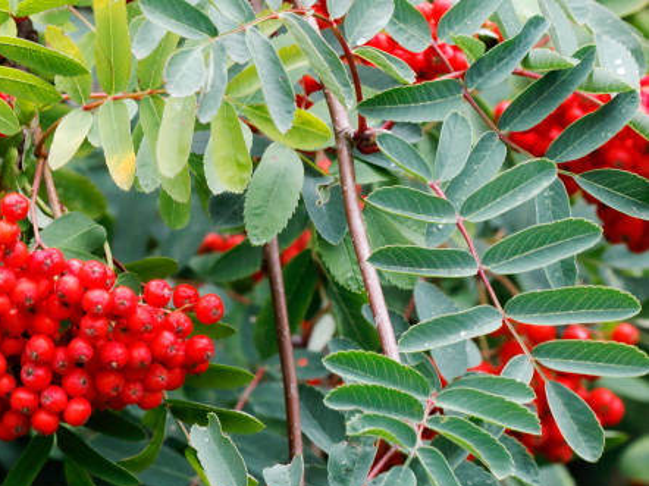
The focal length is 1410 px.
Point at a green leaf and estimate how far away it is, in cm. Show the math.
Pixel: (573, 306)
Edges: (505, 307), (639, 303)
Span in pixels = sqrt((639 - 505)^2 + (307 - 303)^2) = 134 px
True span ≈ 3.9 cm
Distance from the camera = focal length * true span / span in pixels = 1410 * 3.9 / 134 = 41.0 cm
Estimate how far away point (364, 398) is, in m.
0.383
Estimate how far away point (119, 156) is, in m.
0.436
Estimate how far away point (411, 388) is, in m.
0.391
